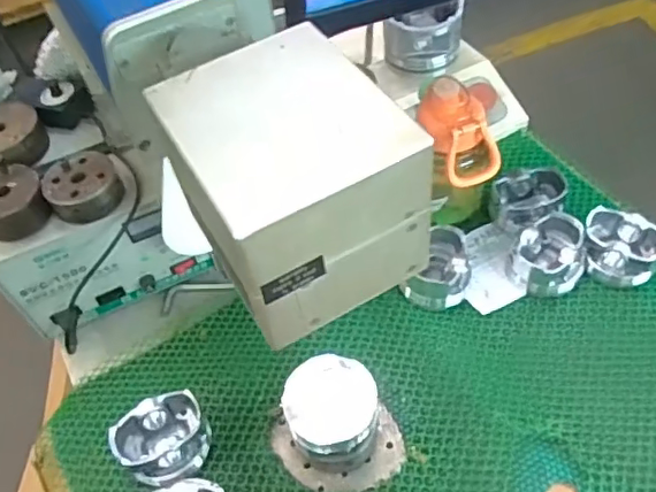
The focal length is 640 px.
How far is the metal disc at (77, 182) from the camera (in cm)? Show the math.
Edges: (47, 202), (115, 168)
Real span ≈ 7.7 cm
Span in the image = √((115 - 47)² + (202 - 168)²) = 76 px
Depth = focal length × real span / span in the image = 640 × 7.7 / 76 = 64.8 cm
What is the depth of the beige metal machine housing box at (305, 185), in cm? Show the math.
Edges: (242, 47), (374, 297)
Real span ≈ 14.4 cm
Span in the image = √((374 - 242)² + (297 - 47)²) = 283 px
Depth = focal length × real span / span in the image = 640 × 14.4 / 283 = 32.6 cm
